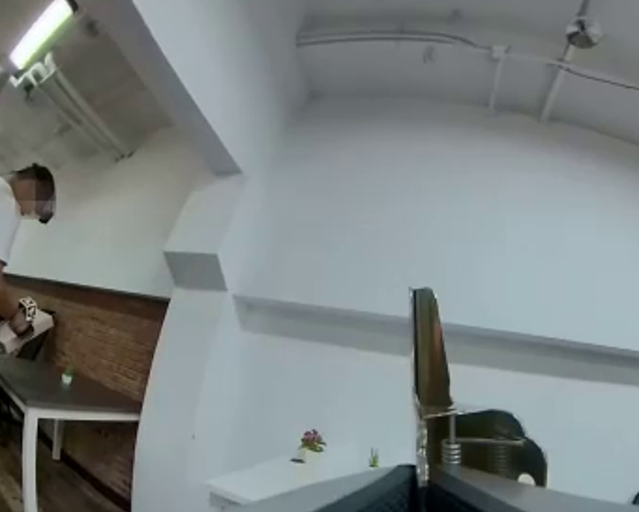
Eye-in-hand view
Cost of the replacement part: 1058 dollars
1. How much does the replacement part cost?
1058 dollars
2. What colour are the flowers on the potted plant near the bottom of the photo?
They are pink.
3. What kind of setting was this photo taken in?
An indoor room with white walls
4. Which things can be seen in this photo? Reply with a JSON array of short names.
["person", "dark-topped table with white legs", "potted plant with pink flowers", "small green plants", "white surface", "brick wall", "white walls", "ceiling light", "ceiling pipes", "gripper"]
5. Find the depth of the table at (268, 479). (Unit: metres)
Roughly 0.82 m.
